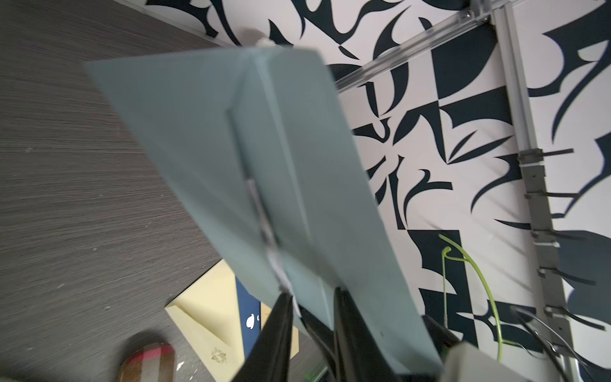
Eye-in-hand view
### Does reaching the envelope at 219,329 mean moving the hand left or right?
Left.

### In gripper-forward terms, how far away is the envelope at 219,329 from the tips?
Roughly 0.155m.

